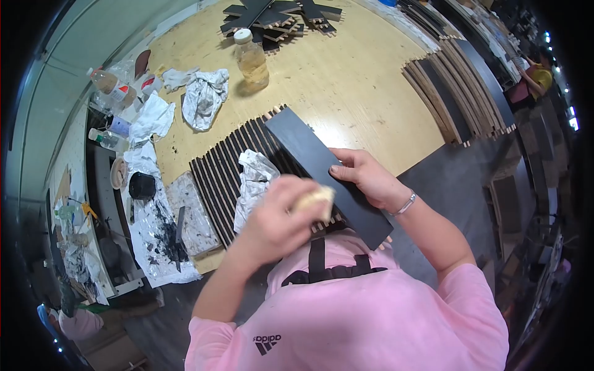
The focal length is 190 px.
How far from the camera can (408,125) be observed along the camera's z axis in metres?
0.481

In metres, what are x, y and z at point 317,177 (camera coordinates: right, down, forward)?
(0.035, -0.004, 0.300)

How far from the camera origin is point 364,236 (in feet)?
0.962

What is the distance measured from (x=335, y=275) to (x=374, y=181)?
0.591 ft

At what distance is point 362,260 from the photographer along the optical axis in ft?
1.109

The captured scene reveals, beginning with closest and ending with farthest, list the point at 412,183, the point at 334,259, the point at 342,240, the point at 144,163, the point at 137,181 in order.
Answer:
the point at 334,259 → the point at 342,240 → the point at 137,181 → the point at 144,163 → the point at 412,183

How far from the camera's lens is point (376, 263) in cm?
33.3

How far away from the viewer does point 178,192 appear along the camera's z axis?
418 millimetres

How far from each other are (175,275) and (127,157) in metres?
0.469

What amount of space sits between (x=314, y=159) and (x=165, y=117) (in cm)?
55.0

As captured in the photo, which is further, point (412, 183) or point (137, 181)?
point (412, 183)

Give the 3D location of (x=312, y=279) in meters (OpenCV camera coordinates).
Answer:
(0.031, 0.177, 0.309)

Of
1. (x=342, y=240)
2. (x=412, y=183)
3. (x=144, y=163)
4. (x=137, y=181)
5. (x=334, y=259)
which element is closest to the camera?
(x=334, y=259)

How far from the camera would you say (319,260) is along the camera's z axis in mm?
343

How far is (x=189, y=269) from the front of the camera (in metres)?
0.469

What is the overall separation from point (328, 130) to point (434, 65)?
0.437 m

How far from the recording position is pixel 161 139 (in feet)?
1.701

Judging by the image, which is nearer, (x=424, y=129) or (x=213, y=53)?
(x=424, y=129)

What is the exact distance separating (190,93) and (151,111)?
207 mm

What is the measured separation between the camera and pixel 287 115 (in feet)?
1.045

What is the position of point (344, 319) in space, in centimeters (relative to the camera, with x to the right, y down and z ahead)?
(5.9, 16.8, 17.9)

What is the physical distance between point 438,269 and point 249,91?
642 millimetres
